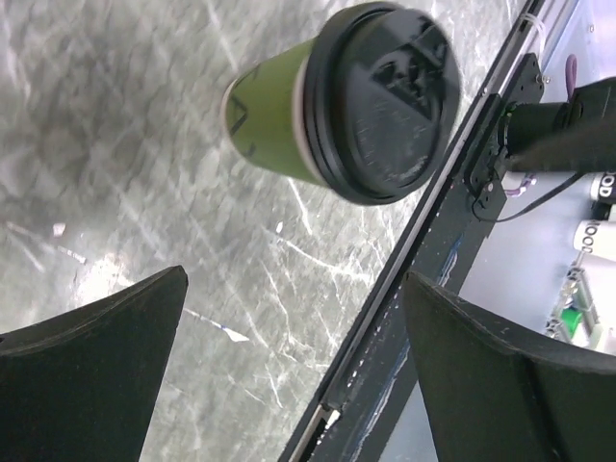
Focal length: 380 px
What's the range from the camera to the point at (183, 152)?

231 mm.

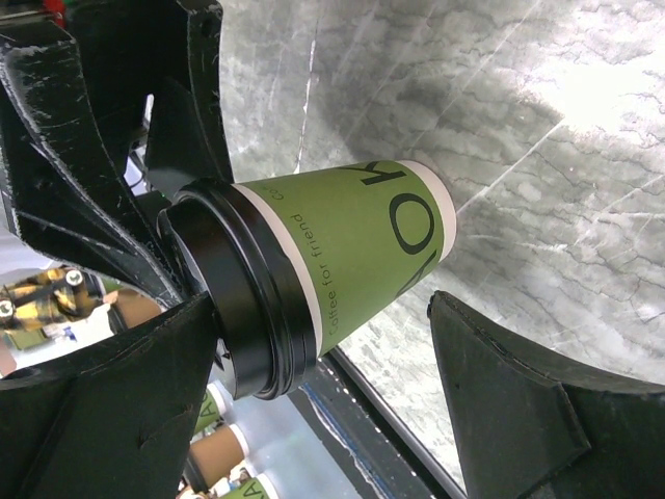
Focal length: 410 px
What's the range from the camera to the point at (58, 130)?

127 mm.

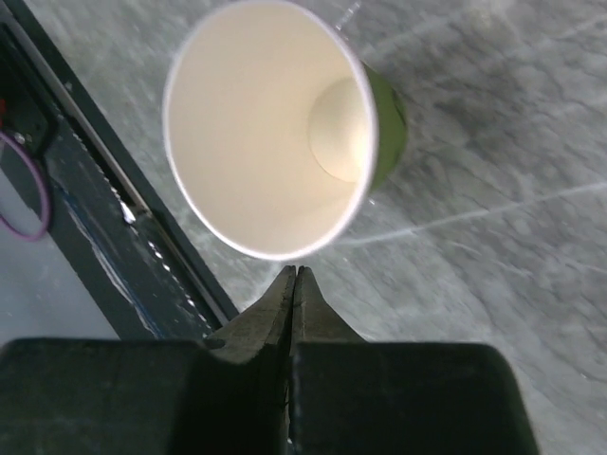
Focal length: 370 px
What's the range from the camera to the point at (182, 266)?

326 mm.

